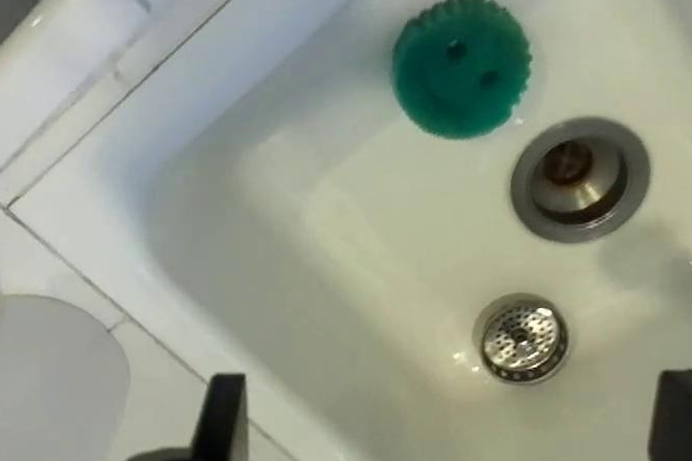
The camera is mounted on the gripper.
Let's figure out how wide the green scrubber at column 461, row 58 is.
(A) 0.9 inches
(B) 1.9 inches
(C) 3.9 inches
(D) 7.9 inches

C

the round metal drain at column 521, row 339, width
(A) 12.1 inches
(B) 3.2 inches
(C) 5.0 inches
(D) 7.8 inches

B

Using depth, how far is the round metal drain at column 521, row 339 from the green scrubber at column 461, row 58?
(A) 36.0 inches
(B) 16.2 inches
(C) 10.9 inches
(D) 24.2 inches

C

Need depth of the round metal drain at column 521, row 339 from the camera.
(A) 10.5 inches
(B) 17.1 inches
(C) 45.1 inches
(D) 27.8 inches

D

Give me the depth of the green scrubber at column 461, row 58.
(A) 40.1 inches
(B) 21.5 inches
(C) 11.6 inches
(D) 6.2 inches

B

